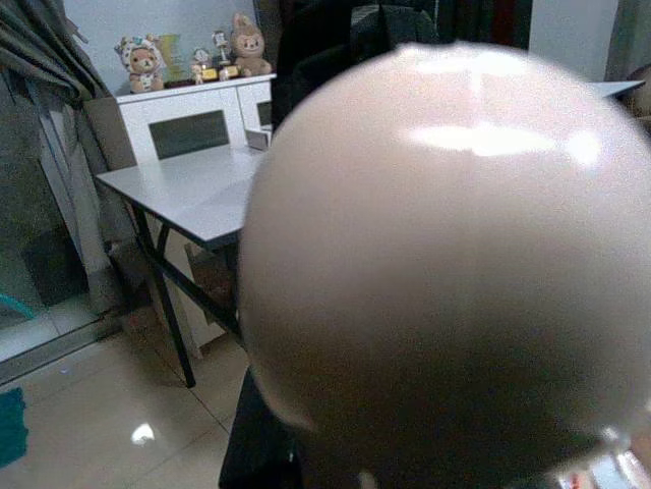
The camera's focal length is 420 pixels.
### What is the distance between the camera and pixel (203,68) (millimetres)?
Roughly 1347mm

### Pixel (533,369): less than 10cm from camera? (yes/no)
Yes

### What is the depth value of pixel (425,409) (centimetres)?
Roughly 6.7cm

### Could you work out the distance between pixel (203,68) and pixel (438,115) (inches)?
Roughly 57.4in

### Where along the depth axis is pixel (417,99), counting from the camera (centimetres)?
Roughly 6.7cm

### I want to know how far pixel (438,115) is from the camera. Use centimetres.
Roughly 6.4cm

